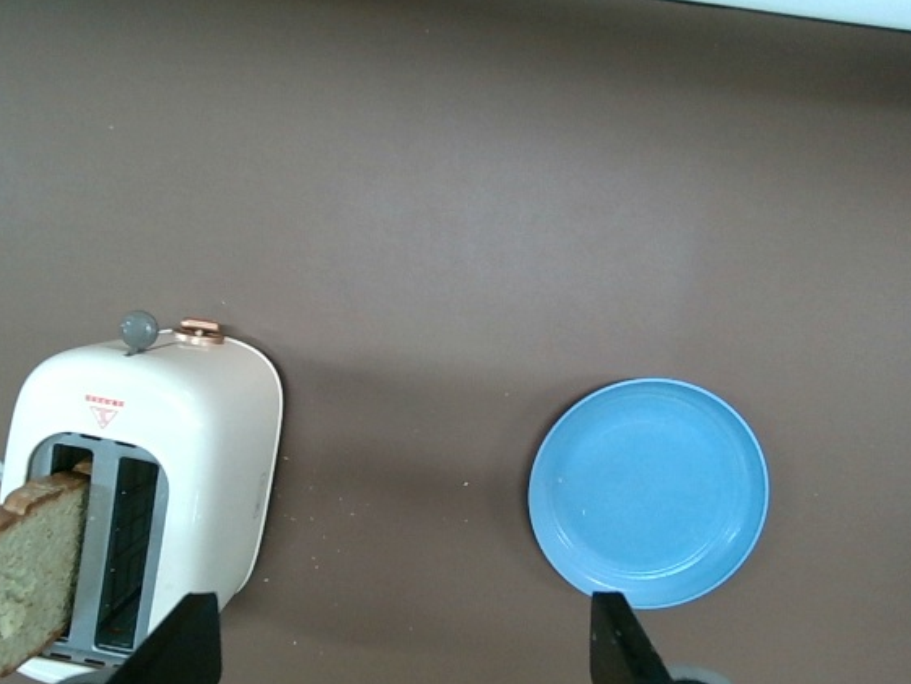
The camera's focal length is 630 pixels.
**Question:** To blur out the toaster for privacy, which half of the image can stay sharp, left or right?
**Answer:** right

**Question:** If the toaster is the target, which direction of camera turn would worsen the aim, left or right?
**Answer:** right

